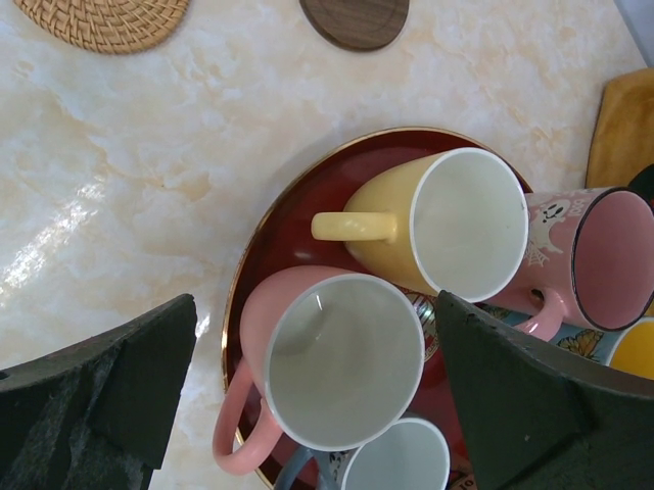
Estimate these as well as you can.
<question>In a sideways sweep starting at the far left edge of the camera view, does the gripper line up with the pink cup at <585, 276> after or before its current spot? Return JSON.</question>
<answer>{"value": "after"}</answer>
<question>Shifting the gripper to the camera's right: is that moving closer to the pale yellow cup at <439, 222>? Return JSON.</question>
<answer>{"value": "yes"}</answer>
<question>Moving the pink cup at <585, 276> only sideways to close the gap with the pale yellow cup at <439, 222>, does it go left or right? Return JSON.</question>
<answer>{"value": "left"}</answer>
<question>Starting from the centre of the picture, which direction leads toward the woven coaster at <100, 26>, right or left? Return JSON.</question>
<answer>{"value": "left"}</answer>
